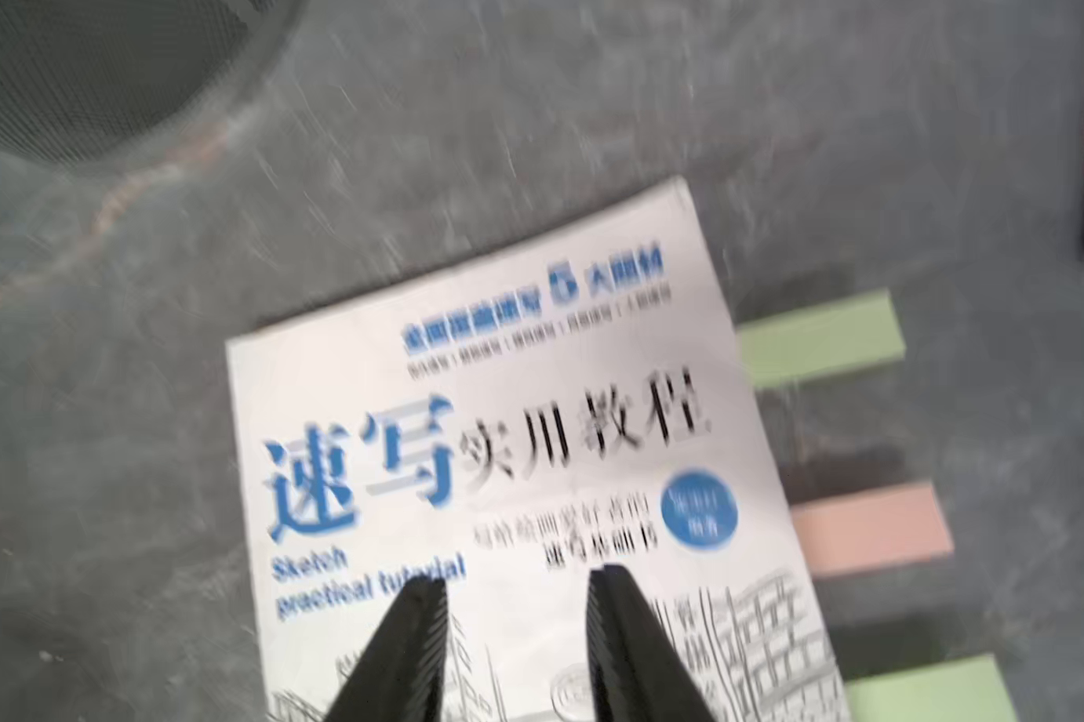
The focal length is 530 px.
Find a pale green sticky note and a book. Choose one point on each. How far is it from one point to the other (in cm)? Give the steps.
Pale green sticky note: pixel (834, 337), depth ≈ 17.4 cm
Book: pixel (500, 429), depth ≈ 19.3 cm
Difference in the image plane ≈ 11.6 cm
Depth difference = 19.3 - 17.4 = 1.9 cm
Distance = √(difference in the image plane² + depth difference²) = √(11.6² + 1.9²) = 11.8 cm
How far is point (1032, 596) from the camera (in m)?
0.168
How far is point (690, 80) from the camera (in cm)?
21.7
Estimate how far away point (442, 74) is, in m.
0.241
